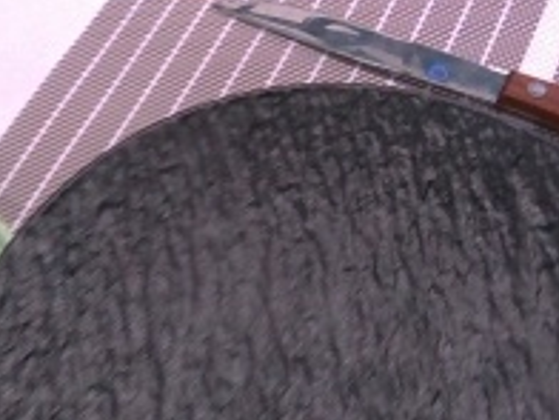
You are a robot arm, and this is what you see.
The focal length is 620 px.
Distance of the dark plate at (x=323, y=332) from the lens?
Along the camera's viewing axis, the dark plate at (x=323, y=332) is 17.2 centimetres out.
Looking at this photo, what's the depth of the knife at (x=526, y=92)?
Measured from the camera, the knife at (x=526, y=92) is 20.6 centimetres away.
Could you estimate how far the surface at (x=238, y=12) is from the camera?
Along the camera's viewing axis, the surface at (x=238, y=12) is 23.6 centimetres out.
